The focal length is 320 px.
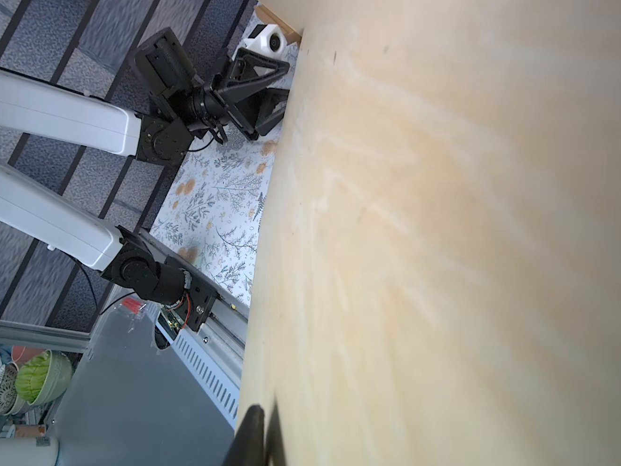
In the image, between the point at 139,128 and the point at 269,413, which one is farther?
the point at 139,128

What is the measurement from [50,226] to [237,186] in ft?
0.899

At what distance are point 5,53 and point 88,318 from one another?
1.796ft

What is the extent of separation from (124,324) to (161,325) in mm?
137

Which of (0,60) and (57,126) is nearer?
(57,126)

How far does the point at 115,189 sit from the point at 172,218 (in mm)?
203

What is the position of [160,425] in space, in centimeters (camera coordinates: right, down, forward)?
(-23.1, 27.6, 46.4)

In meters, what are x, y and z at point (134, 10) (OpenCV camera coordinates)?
(-0.390, -0.456, 0.677)

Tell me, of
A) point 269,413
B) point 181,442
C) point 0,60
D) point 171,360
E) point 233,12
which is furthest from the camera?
point 233,12

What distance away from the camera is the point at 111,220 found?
2.413 feet

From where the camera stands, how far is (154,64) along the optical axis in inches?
16.29

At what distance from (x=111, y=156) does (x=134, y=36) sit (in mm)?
256

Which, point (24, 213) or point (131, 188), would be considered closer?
point (24, 213)

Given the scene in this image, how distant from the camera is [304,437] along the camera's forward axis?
66 mm

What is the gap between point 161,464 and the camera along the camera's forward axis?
434 mm

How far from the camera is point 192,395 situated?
0.445 metres

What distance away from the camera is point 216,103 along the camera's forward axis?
0.428 m

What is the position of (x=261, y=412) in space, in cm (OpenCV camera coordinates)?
(-1.2, 4.1, 7.6)

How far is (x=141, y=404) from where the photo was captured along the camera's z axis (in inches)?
20.02

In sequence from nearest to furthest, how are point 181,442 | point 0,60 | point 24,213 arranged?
point 24,213
point 181,442
point 0,60

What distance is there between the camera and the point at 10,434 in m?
0.666

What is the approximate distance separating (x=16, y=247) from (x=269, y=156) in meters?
0.577

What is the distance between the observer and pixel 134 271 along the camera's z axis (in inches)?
17.76
